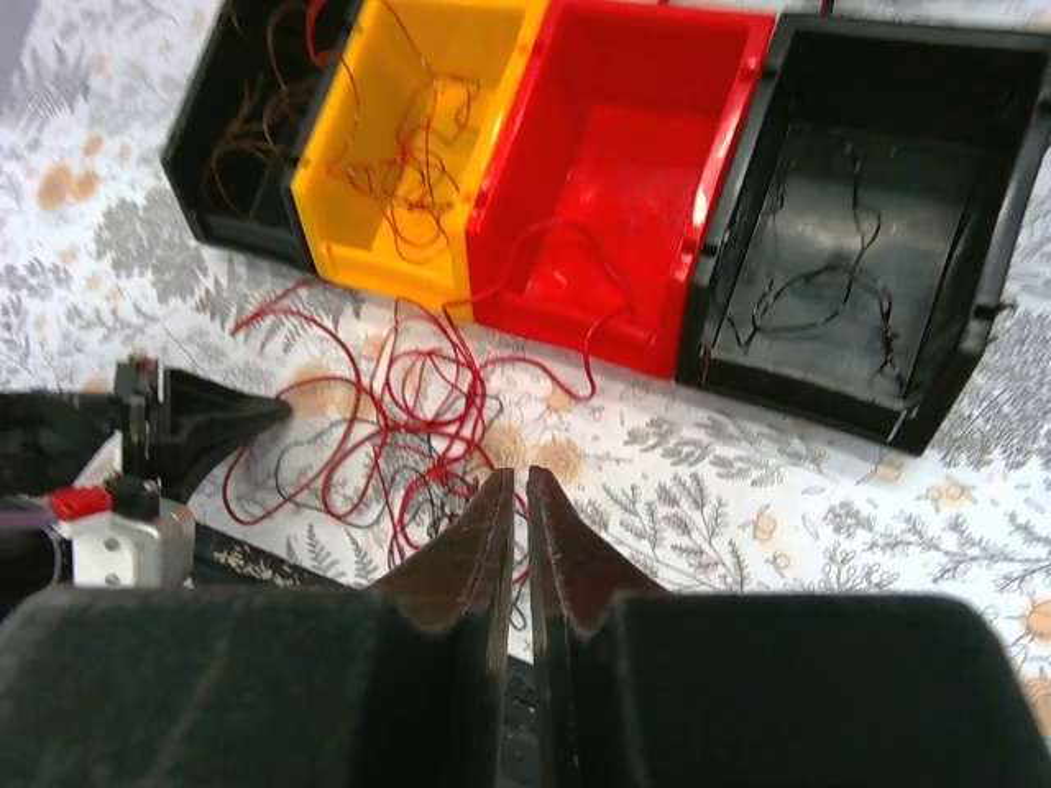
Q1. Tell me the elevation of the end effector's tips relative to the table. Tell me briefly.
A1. The tool tip's height over the table is 22.7 centimeters.

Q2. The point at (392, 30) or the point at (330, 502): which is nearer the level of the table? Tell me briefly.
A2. Of the point at (392, 30) and the point at (330, 502), the point at (330, 502) is lower.

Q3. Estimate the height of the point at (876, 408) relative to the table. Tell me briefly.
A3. Relative to the table, the height of the point at (876, 408) is 4.2 centimeters.

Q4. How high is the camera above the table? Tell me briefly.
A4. The camera is 36.9 centimeters above the table.

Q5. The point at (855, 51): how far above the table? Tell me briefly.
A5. Measured up from the table, the point at (855, 51) is at 6.8 centimeters.

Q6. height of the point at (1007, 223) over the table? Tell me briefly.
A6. The point at (1007, 223) is 7.8 centimeters above the table.

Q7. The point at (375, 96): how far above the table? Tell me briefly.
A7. The point at (375, 96) is 5.3 centimeters above the table.

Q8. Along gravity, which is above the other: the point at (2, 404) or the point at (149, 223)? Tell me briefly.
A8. The one that's higher is the point at (2, 404).

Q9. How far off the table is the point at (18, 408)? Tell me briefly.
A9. Relative to the table, the height of the point at (18, 408) is 15.1 centimeters.

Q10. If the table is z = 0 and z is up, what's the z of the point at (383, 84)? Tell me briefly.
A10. Measured up from the table, the point at (383, 84) is at 5.0 centimeters.

